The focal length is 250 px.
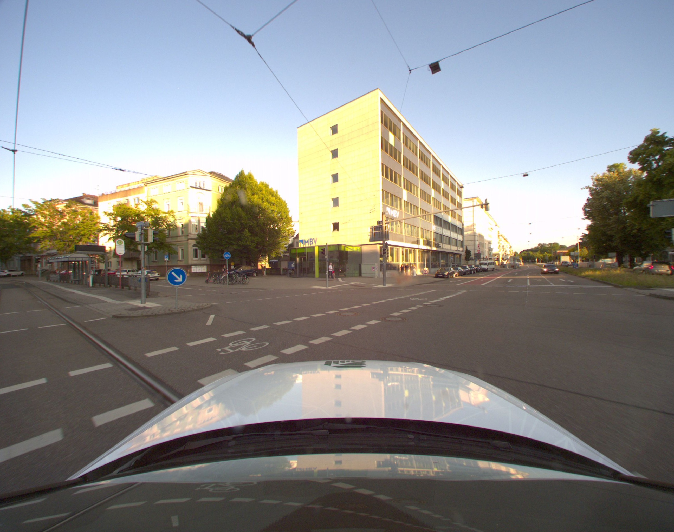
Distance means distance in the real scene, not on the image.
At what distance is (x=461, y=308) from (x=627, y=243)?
54.8m

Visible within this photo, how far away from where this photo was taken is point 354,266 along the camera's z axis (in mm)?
30484

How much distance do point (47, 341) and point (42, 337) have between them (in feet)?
2.36

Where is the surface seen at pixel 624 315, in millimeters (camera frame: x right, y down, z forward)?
(8066, 1428, 7203)

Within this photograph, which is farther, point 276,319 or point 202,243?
point 202,243

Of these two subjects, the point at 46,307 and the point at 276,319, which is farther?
the point at 46,307

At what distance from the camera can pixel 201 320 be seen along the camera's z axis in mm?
7403

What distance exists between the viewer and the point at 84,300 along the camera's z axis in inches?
490

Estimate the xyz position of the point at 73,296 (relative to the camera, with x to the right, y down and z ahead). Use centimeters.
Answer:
(-1559, 181, 1465)

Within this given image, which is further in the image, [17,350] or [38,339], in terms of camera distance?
[38,339]

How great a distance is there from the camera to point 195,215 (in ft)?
125

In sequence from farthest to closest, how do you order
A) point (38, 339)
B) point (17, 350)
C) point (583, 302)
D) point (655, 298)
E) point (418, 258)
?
point (418, 258), point (655, 298), point (583, 302), point (38, 339), point (17, 350)

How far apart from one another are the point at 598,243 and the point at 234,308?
76843mm

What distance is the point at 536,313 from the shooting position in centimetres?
774

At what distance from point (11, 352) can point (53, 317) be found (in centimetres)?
499

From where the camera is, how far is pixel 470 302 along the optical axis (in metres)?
10.2

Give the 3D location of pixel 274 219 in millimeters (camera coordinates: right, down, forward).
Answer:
(-9546, -6271, 35902)

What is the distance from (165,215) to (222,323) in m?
44.0

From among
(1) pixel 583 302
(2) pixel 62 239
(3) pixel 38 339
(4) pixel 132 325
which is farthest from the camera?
(2) pixel 62 239

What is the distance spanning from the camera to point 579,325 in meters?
6.04

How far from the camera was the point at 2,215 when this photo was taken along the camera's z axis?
5537cm

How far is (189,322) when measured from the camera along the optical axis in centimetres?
715

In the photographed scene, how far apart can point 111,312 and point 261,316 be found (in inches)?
234
